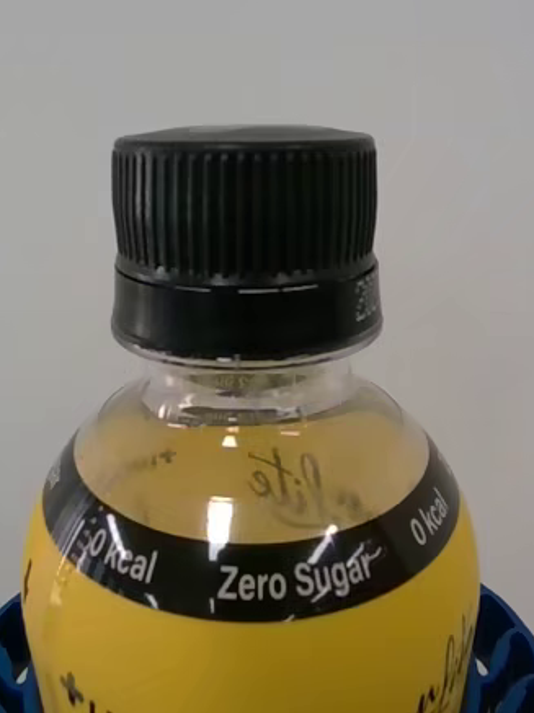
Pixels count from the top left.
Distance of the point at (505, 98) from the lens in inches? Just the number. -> 7.2
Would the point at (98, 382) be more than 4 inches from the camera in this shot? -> Yes
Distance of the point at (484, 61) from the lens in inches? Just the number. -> 7.2
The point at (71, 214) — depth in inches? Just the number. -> 8.1
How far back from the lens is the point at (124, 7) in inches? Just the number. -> 7.4
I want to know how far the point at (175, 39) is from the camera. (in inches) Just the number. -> 7.5
